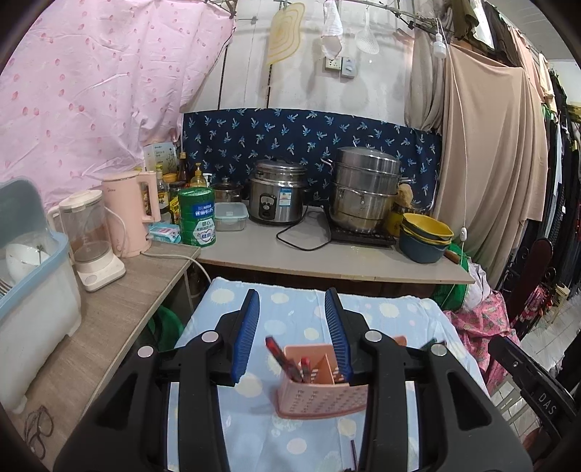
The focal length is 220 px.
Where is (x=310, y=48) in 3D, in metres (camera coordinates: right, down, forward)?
(0.110, -1.059, 0.930)

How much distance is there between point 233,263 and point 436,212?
105.0 cm

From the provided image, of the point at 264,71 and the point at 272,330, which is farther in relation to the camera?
the point at 264,71

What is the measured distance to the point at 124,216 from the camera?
0.501 metres

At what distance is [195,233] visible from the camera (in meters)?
0.684

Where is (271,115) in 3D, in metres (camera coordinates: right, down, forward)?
(-0.097, -0.604, 1.010)

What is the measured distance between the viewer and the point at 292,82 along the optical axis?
102.5cm

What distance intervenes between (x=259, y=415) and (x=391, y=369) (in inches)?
13.31

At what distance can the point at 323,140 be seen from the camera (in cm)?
104.8

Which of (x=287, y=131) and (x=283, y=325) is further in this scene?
(x=287, y=131)

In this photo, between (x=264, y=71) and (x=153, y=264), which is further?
(x=264, y=71)

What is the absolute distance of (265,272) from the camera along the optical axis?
0.687 m

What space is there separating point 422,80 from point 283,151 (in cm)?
92.1

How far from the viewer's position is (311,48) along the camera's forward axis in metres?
0.930

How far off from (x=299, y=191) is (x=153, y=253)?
614mm

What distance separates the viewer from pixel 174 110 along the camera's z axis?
875mm

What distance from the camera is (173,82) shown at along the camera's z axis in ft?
2.472
